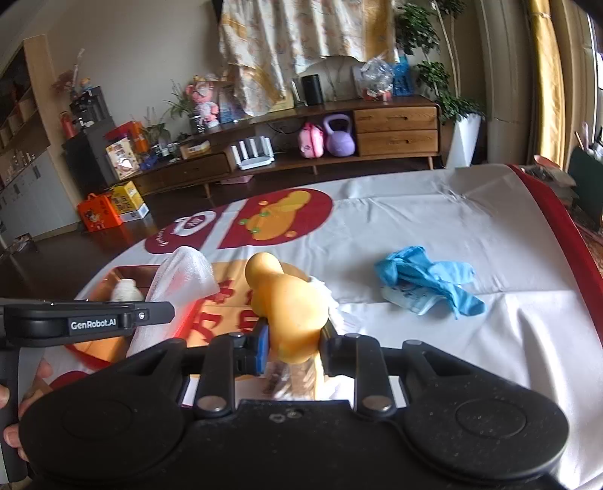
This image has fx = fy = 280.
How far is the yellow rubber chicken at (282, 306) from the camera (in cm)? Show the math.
True size ≈ 2.9 cm
Edge pixels: (261, 316), (316, 291)
Size in the image = √((316 − 261)² + (316 − 291)²) = 60 px
Depth = focal length × true size ÷ size in the image = 280 × 2.9 ÷ 60 = 13.5 cm
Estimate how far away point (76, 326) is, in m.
0.11
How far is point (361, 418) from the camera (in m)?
0.05
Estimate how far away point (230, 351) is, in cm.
8.1
